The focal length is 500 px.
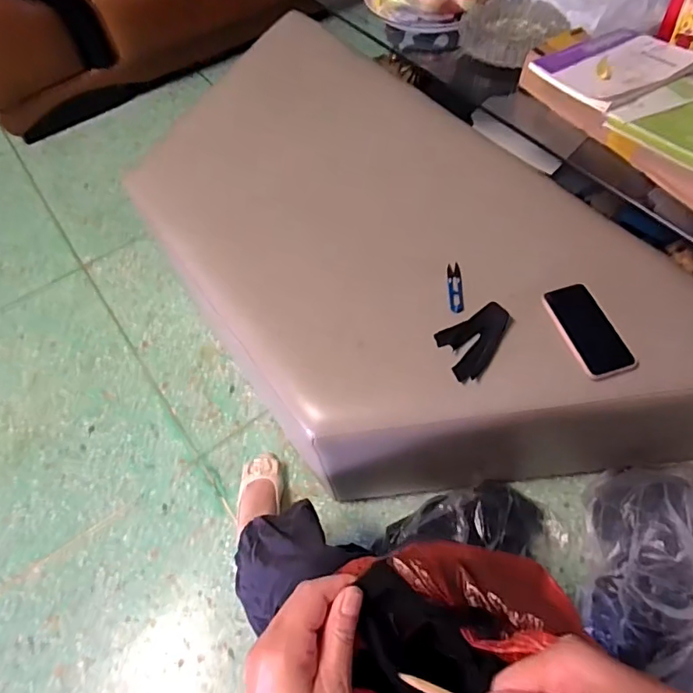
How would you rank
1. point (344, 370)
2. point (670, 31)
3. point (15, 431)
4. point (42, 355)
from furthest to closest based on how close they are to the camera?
point (42, 355) → point (15, 431) → point (670, 31) → point (344, 370)

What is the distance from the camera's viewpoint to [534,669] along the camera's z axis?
26.4cm

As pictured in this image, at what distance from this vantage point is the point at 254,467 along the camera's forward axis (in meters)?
1.00

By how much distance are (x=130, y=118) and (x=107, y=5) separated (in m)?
0.34

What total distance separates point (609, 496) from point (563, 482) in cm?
11.3

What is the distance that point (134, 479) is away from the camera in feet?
3.45

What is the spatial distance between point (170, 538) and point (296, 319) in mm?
523

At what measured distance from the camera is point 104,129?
70.10 inches

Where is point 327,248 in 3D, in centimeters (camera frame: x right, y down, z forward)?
(-3.3, -17.1, 87.5)

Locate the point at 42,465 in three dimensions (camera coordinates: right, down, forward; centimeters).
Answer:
(-64.3, 25.4, 107.0)

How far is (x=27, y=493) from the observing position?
1035 millimetres

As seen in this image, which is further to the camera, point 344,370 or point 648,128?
point 648,128

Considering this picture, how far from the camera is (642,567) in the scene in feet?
2.50

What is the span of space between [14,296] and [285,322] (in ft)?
3.15

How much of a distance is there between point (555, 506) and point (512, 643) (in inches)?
28.69

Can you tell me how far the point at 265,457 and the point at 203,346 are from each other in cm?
36.2

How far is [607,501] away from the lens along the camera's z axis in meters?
0.89

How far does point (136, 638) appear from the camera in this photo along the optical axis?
875 millimetres

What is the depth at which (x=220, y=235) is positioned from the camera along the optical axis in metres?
0.88

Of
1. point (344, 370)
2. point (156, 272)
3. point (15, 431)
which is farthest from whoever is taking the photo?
point (156, 272)

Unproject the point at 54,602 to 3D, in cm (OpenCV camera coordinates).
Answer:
(-53.5, 47.1, 92.1)

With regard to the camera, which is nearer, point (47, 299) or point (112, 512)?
point (112, 512)

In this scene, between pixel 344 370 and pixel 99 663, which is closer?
pixel 344 370
